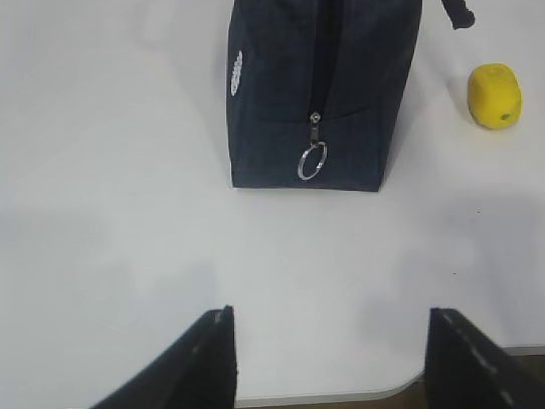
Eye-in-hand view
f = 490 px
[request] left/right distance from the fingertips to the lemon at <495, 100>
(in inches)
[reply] right by 6.2 in
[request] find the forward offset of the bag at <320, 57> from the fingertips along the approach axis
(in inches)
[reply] roughly 8.8 in
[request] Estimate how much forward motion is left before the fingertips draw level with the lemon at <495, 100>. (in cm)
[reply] roughly 37.0 cm
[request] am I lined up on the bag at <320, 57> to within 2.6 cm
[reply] no
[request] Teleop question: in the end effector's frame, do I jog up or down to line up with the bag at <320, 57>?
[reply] up
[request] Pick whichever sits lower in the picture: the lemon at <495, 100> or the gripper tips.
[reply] the gripper tips
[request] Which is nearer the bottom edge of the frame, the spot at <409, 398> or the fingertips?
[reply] the spot at <409, 398>
